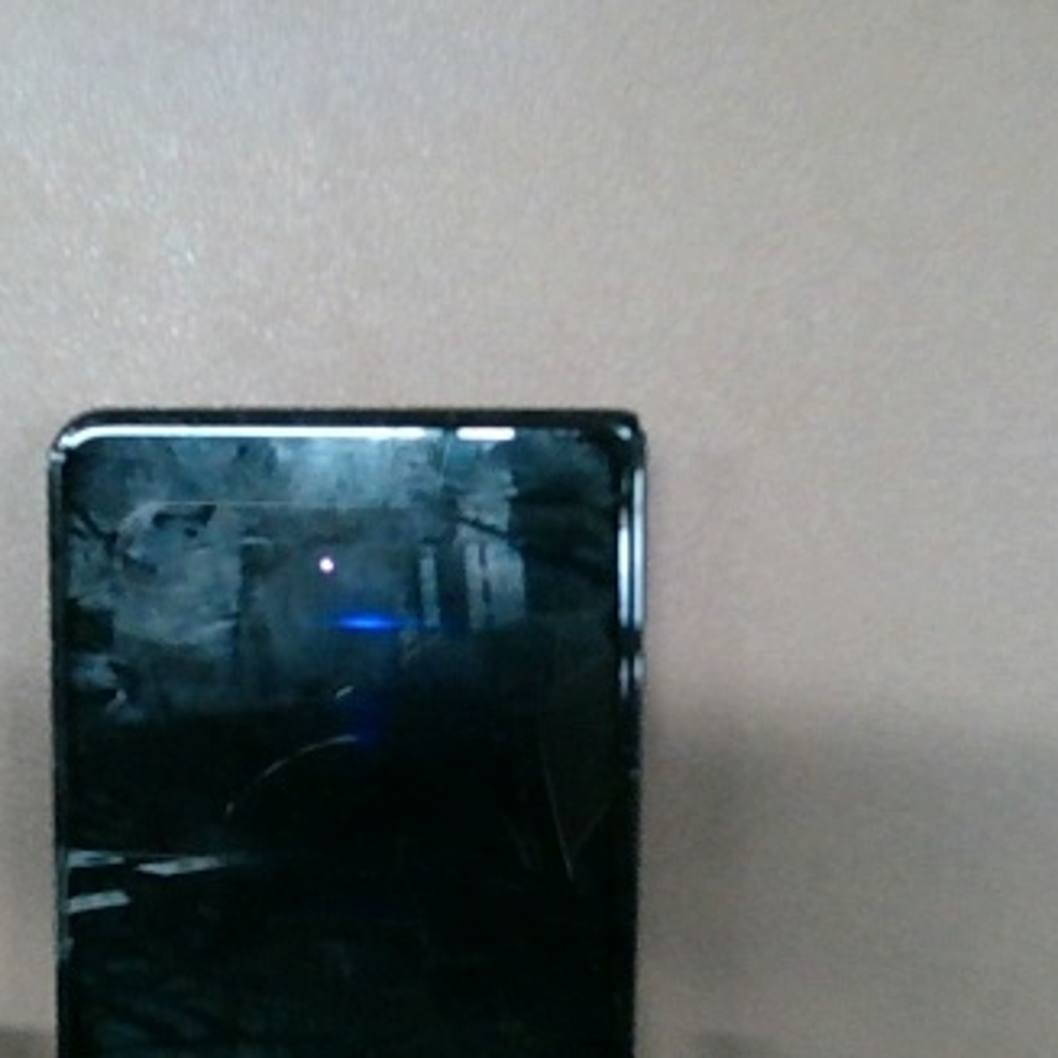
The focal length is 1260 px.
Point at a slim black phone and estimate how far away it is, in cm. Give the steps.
Location: (344, 926)
Edge pixels: (56, 910), (635, 910)
Size in the image = 635 - 56 = 579 px
Real size ~ 7.2 cm
Distance = focal length * real size / size in the image = 1260 * 7.2 / 579 = 15.7 cm
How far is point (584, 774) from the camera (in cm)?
15.3
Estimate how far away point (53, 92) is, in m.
0.16
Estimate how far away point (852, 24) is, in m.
0.16
